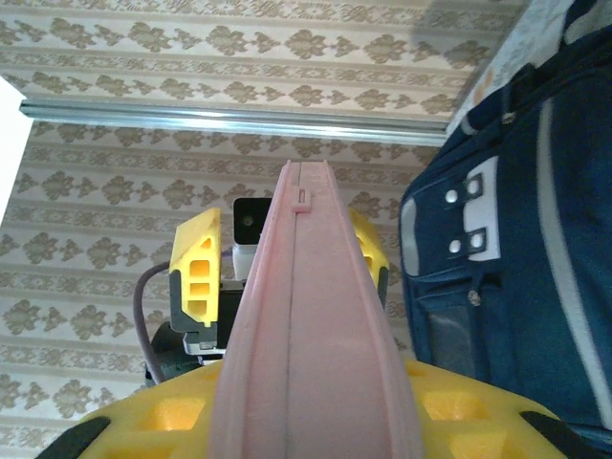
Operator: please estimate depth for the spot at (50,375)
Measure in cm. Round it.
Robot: 72
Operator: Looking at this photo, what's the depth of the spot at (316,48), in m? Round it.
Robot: 0.64
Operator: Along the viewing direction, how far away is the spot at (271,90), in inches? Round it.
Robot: 30
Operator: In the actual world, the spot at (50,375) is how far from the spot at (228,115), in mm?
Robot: 637
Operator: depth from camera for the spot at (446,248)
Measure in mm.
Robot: 452
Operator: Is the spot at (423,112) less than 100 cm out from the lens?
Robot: Yes.
